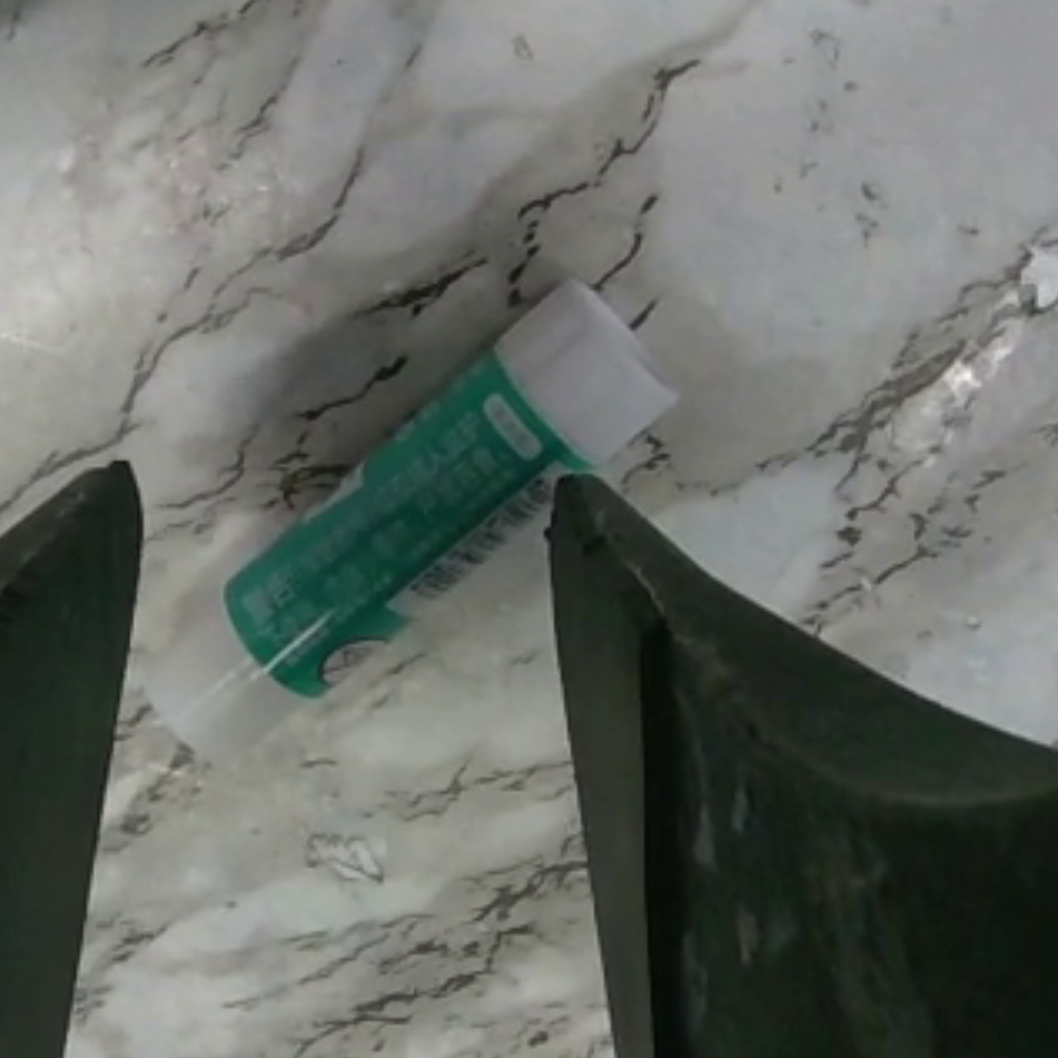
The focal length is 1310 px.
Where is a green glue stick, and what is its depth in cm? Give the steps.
Position in the image: (549, 408)
Endpoints: (354, 474), (450, 585)
Size in the image = √((450 − 354)² + (585 − 474)²) = 147 px
Physical size ≈ 1.8 cm
Depth = focal length × physical size / size in the image = 1310 × 1.8 / 147 = 16.0 cm
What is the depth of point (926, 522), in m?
0.167
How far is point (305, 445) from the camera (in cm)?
17.6
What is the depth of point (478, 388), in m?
0.156
